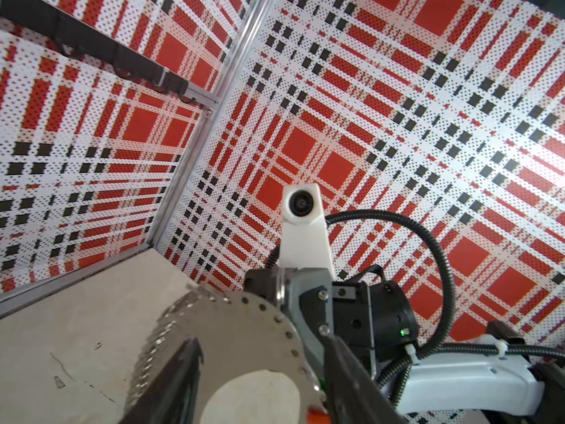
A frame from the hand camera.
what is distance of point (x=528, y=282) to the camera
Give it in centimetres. 62.4 centimetres.
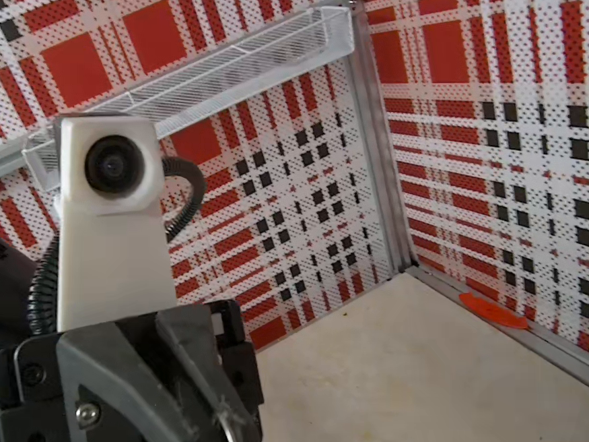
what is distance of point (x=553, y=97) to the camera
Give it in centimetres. 51.8 centimetres.
